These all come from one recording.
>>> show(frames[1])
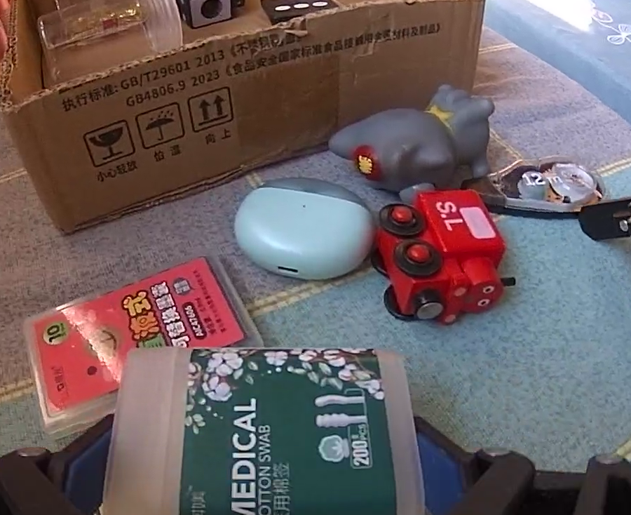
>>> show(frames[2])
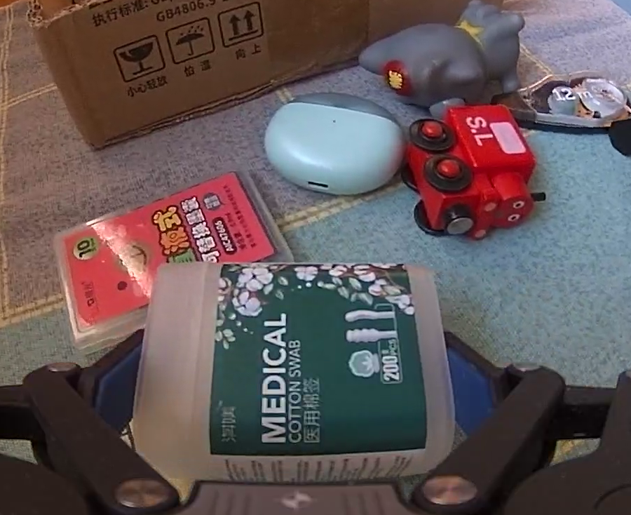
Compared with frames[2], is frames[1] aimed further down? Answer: no
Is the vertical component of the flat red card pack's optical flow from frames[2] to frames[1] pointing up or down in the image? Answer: down
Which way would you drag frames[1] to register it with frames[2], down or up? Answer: up
